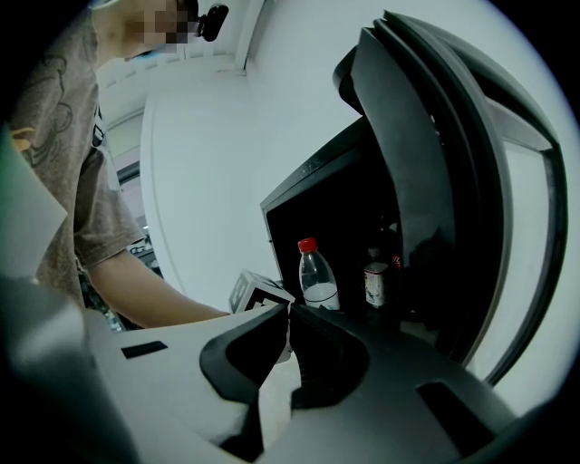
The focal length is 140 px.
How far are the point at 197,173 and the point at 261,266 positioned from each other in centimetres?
84.5

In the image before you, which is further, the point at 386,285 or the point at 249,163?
the point at 249,163

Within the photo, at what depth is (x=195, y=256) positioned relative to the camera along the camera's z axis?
0.829 metres

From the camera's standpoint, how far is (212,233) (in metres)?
0.881

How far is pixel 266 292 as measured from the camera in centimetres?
16.6

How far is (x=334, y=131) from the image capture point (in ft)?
1.700

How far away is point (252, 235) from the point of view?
99.2 cm

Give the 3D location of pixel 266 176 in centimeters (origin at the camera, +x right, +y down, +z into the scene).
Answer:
(-18.5, -44.0, 103.2)

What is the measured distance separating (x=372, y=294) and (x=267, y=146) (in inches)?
45.33

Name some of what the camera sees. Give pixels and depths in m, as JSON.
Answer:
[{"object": "small bottle", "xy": [375, 283], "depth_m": 0.329}]

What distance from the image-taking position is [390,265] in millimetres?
326

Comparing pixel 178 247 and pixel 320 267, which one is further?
pixel 178 247

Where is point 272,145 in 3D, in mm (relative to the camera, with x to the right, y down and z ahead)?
(-136, -655, 934)

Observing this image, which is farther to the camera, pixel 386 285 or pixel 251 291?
pixel 386 285

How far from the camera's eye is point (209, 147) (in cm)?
86.1

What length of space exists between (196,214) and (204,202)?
0.328 feet

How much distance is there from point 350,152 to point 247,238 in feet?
3.123

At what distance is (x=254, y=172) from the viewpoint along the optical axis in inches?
39.13
